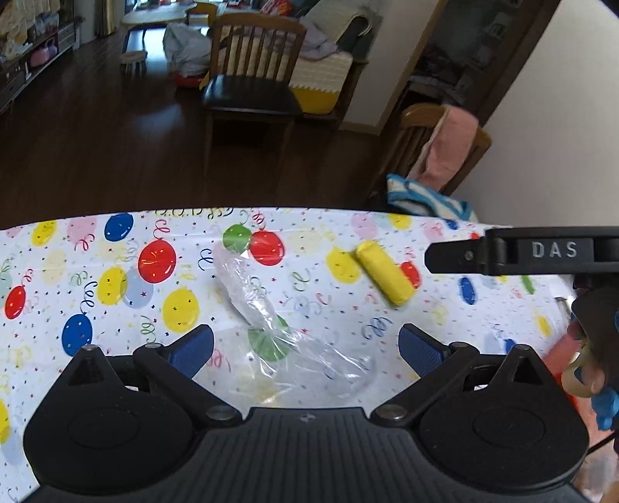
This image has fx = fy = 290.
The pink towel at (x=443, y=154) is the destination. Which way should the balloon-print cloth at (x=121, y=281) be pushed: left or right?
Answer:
Right.
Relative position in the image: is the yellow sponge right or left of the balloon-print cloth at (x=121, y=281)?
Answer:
Right.
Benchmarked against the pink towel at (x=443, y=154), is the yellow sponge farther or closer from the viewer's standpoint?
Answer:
Closer.
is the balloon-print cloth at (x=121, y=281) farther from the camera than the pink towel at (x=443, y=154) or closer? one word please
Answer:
Closer.
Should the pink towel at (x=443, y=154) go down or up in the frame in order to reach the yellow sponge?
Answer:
Down.
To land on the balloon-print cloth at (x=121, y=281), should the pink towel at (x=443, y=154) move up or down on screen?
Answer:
Down.
